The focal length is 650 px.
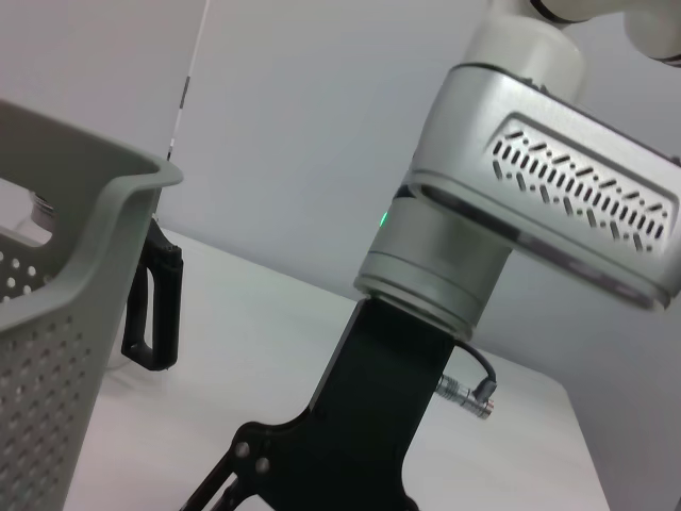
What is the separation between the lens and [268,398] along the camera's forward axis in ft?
1.711

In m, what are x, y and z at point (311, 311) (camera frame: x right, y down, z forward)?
(-0.026, 0.060, 0.750)

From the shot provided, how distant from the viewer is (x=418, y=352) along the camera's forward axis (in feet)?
0.944

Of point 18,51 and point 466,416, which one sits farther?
point 18,51

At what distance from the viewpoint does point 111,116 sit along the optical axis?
0.770 m

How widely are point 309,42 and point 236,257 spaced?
11.43 inches

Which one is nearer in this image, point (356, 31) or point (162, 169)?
point (162, 169)

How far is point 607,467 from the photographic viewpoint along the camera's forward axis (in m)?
0.862

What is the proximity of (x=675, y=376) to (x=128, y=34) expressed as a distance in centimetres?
77.5

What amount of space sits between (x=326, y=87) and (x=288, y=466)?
61.2 cm

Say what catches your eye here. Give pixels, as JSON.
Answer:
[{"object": "black handle", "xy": [150, 309]}]

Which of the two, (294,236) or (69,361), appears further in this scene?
(294,236)

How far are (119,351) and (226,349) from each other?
0.099m

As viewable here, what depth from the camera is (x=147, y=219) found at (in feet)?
0.857

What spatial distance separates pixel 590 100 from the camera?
77.8 centimetres

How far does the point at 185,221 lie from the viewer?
2.901 feet

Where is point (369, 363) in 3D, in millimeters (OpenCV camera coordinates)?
(16, 46, 288)

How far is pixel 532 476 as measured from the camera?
54.3 cm
